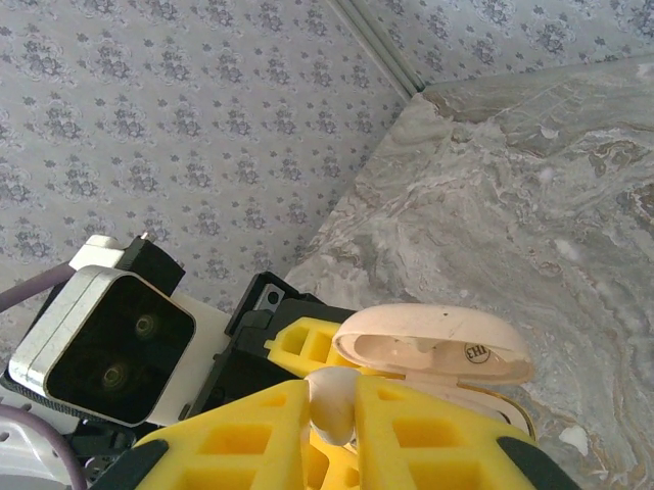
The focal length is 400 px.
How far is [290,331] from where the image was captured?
154 mm

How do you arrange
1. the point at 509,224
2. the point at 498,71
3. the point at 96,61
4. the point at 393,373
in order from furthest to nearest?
the point at 498,71 > the point at 96,61 > the point at 509,224 > the point at 393,373

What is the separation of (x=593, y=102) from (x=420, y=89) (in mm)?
378

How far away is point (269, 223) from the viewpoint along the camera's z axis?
0.75 m

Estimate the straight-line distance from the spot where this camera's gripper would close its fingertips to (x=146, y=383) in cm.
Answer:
9.6

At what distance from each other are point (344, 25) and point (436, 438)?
0.79 meters

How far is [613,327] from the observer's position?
0.33 metres

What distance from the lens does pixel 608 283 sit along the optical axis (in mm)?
355

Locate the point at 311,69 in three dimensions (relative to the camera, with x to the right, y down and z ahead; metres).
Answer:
(-0.032, -0.316, 0.720)

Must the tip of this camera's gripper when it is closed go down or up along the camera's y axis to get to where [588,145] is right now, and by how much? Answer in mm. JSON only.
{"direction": "up", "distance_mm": 148}

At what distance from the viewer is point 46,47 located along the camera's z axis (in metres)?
0.54

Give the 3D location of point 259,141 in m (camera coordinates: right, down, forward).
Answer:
(-0.124, -0.183, 0.707)

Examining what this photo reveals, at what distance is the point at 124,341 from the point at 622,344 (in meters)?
0.36

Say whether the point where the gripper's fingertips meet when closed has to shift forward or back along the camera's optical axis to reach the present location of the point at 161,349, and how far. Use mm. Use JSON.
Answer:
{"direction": "forward", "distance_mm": 68}

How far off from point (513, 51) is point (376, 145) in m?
0.30

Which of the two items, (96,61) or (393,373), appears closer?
(393,373)

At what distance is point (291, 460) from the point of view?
0.200 feet

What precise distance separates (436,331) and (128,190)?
2.092 ft

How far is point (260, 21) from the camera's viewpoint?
2.161ft

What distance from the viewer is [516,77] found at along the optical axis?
602 mm

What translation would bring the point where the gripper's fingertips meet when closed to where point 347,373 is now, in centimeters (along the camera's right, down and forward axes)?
(0.3, -0.5, 0.1)

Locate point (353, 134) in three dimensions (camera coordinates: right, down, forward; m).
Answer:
(0.048, -0.219, 0.792)

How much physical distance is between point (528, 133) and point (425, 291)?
0.25 meters

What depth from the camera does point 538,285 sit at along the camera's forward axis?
399 mm

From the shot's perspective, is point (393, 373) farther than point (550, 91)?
No

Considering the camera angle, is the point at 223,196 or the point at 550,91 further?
the point at 223,196

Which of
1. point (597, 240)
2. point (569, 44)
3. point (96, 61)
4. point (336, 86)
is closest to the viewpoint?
point (597, 240)
